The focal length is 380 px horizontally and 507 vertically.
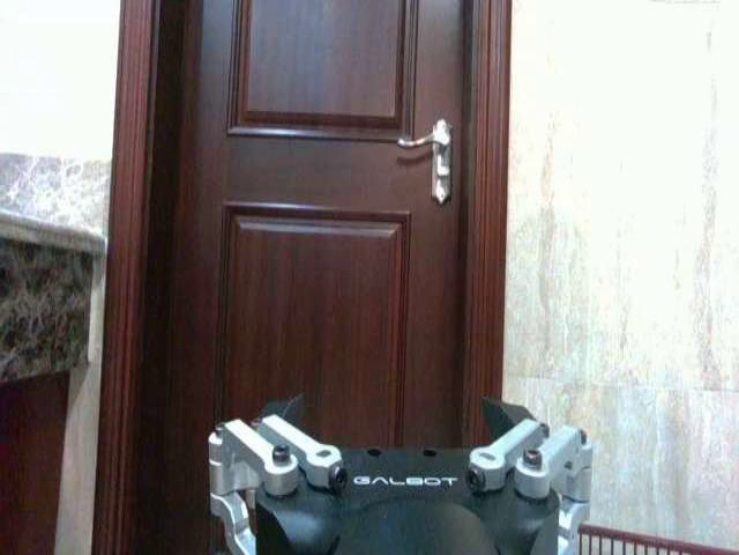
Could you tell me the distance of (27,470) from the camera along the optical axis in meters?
0.69

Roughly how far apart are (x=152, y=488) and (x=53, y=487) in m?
0.17

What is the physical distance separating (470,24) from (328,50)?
1.065 feet

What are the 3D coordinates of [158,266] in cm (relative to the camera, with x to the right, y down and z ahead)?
(-46.8, -2.9, 81.3)

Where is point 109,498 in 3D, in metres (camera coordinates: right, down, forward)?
(-0.532, 0.322, 0.751)

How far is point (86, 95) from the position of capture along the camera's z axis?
79.8 centimetres

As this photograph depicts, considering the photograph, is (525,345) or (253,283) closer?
(525,345)

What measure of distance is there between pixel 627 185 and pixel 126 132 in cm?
102.8

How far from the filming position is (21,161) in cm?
78.4

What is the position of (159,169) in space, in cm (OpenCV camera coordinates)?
(-46.4, -18.5, 80.8)

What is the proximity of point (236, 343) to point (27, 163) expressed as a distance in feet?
1.66

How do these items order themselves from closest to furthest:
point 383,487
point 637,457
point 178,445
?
point 383,487 → point 637,457 → point 178,445

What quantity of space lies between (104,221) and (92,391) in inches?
10.49

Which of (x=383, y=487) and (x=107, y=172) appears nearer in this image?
(x=383, y=487)

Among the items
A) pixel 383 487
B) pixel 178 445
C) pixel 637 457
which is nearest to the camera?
pixel 383 487

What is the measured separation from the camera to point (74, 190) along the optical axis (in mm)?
775

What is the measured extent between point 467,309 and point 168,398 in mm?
680

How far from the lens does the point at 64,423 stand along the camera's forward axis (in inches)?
29.52

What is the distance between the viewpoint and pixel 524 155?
2.520 ft

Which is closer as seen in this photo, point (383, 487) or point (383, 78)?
point (383, 487)

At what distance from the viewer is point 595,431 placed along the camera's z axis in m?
0.74

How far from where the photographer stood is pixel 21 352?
62.3 cm

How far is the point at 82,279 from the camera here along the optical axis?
0.73 m
